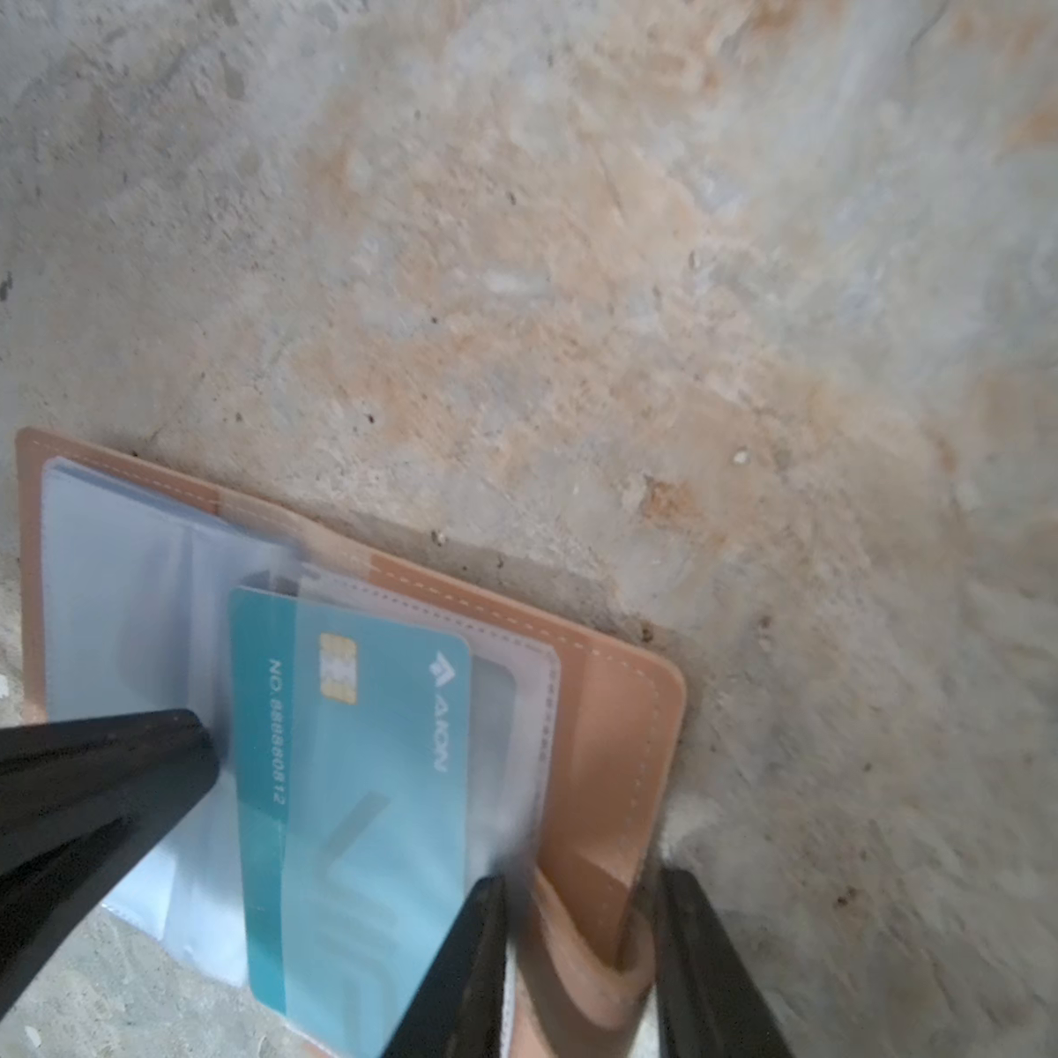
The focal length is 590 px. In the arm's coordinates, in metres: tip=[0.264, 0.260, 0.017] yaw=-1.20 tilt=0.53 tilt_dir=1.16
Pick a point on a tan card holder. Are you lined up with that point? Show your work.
Tan card holder: pixel (589, 960)
Where the gripper would land: (594, 889)
Offset right in the picture ≈ 0.000 m
Offset up in the picture ≈ -0.009 m
Picture right, in the arm's axes = (cos(yaw), sin(yaw)) = (cos(-1.20), sin(-1.20)) = (0.362, -0.932)
Picture up, in the arm's axes = (-sin(yaw), cos(yaw)) = (0.932, 0.362)
Move = offset right · picture right + offset up · picture up = 0.000 · (0.362, -0.932) + (-0.009) · (0.932, 0.362) = (-0.008, -0.003) m
Goal = tip + move = (0.264, 0.260) + (-0.008, -0.003) = (0.256, 0.257) m
Distance to move = √((-0.008)² + (-0.003)²) = 0.009 m
Lined up (within 0.02 m)? 0.009 < 0.02, so yes
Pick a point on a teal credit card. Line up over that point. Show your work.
Teal credit card: pixel (348, 685)
Where the gripper would land: (594, 889)
Offset right in the picture ≈ -0.048 m
Offset up in the picture ≈ 0.027 m
Picture right, in the arm's axes = (cos(yaw), sin(yaw)) = (cos(-1.20), sin(-1.20)) = (0.362, -0.932)
Picture up, in the arm's axes = (-sin(yaw), cos(yaw)) = (0.932, 0.362)
Move = offset right · picture right + offset up · picture up = -0.048 · (0.362, -0.932) + 0.027 · (0.932, 0.362) = (0.008, 0.055) m
Goal = tip + move = (0.264, 0.260) + (0.008, 0.055) = (0.272, 0.315) m
Distance to move = √(0.008² + 0.055²) = 0.056 m
Lined up before the move (within 0.02 m)? 0.056 ≥ 0.02, so no
